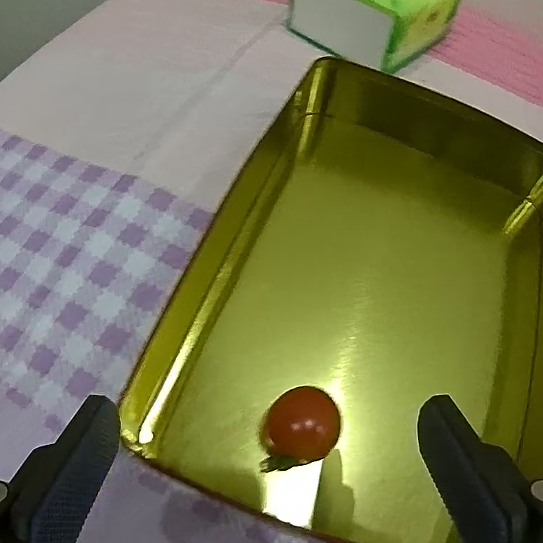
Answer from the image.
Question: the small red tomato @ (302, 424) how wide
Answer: 0.031 m.

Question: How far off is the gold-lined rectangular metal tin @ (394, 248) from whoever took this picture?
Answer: 0.235 m.

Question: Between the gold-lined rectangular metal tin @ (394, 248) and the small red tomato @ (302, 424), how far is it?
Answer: 0.116 m.

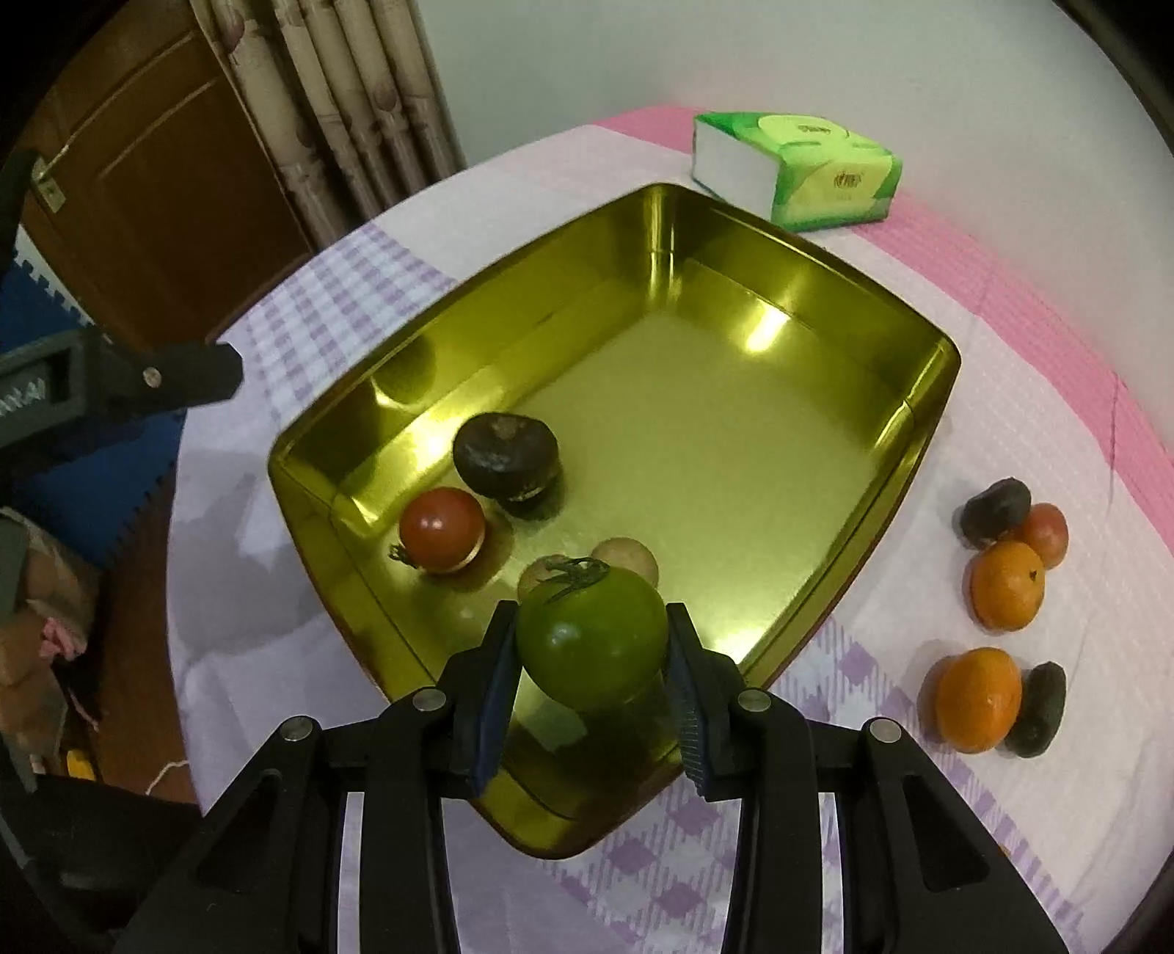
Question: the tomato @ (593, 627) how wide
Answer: 0.034 m.

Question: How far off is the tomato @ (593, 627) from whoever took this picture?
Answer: 0.093 m.

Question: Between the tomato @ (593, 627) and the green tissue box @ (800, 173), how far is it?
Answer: 0.277 m.

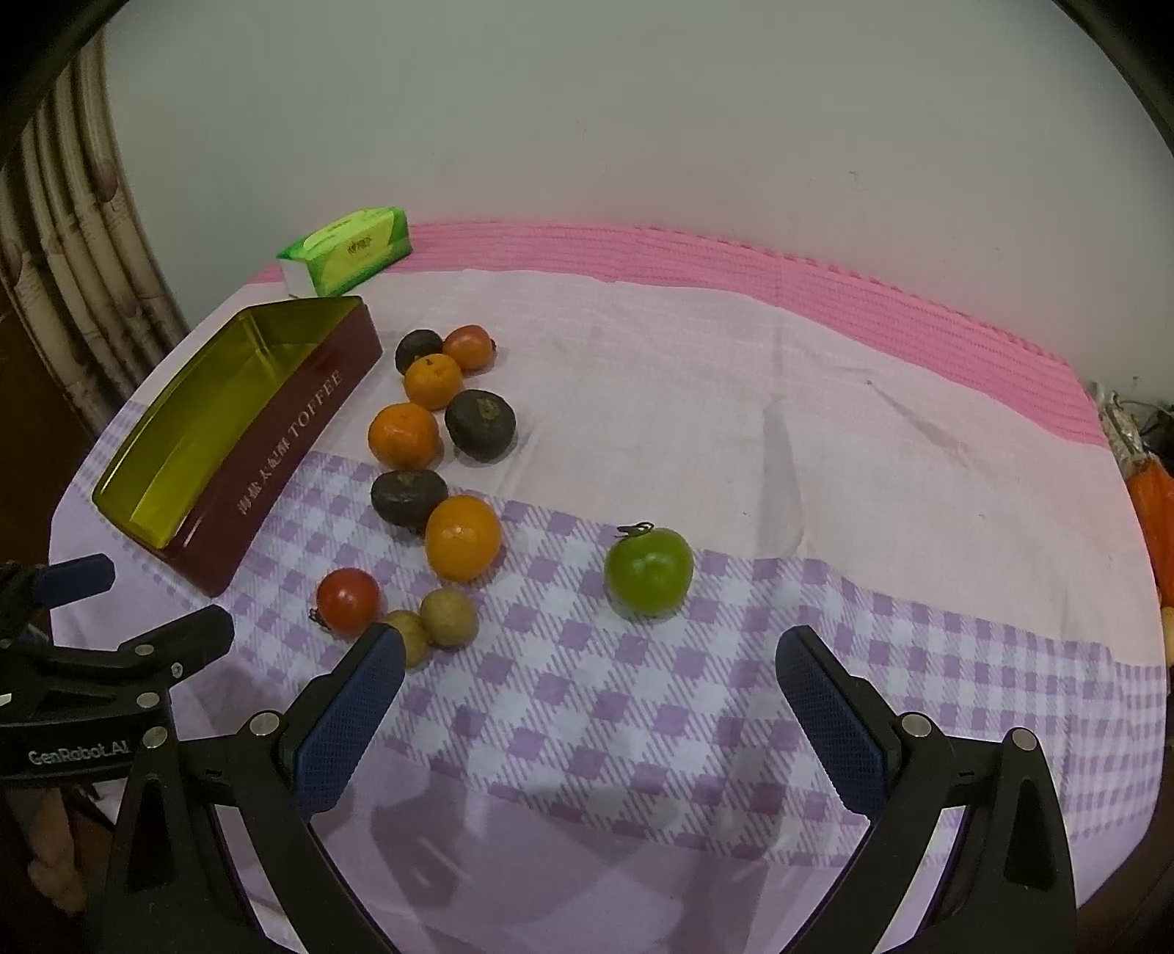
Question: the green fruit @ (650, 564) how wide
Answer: 0.036 m.

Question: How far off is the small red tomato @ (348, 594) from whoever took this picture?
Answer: 0.175 m.

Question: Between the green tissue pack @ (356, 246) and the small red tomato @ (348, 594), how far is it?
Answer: 0.393 m.

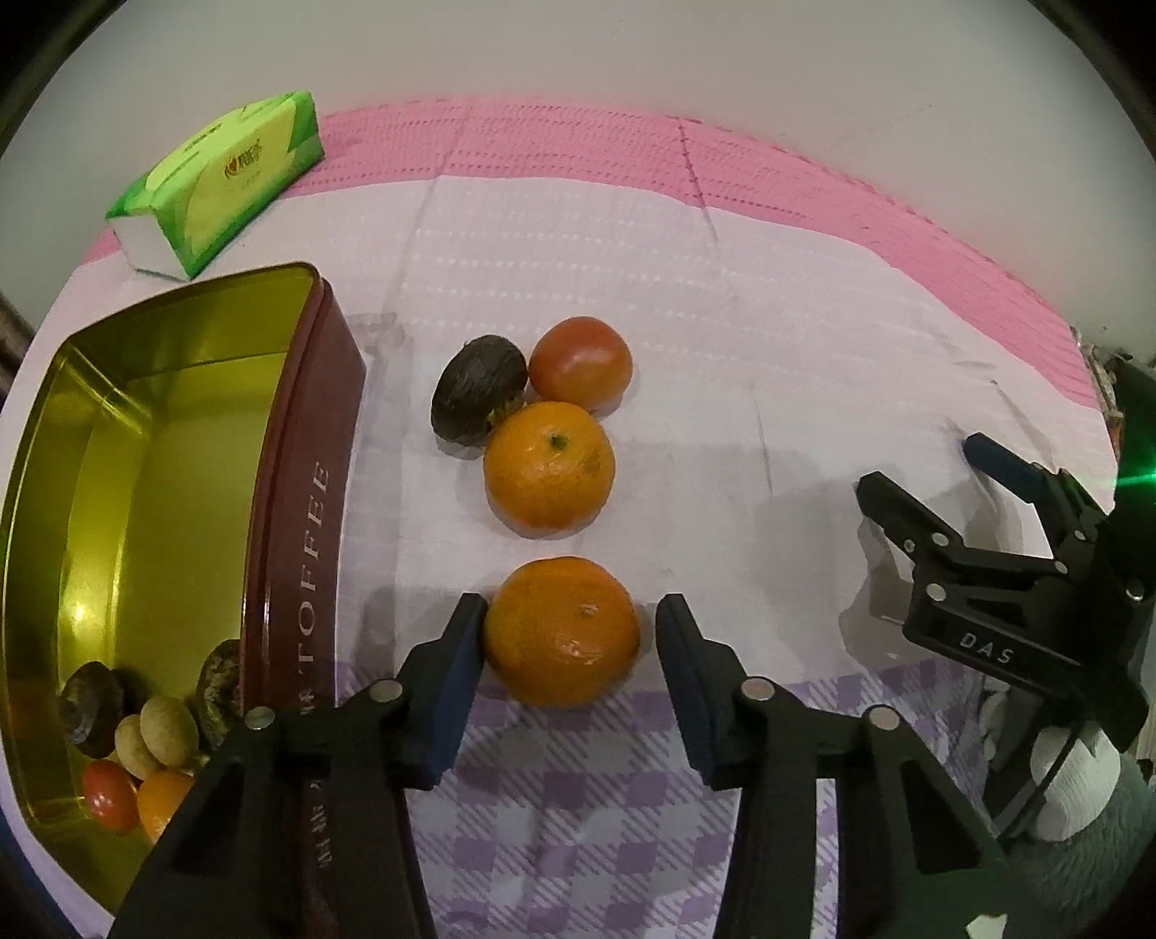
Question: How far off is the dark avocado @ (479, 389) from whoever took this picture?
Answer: 0.122 m.

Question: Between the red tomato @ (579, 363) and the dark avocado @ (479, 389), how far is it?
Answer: 0.032 m.

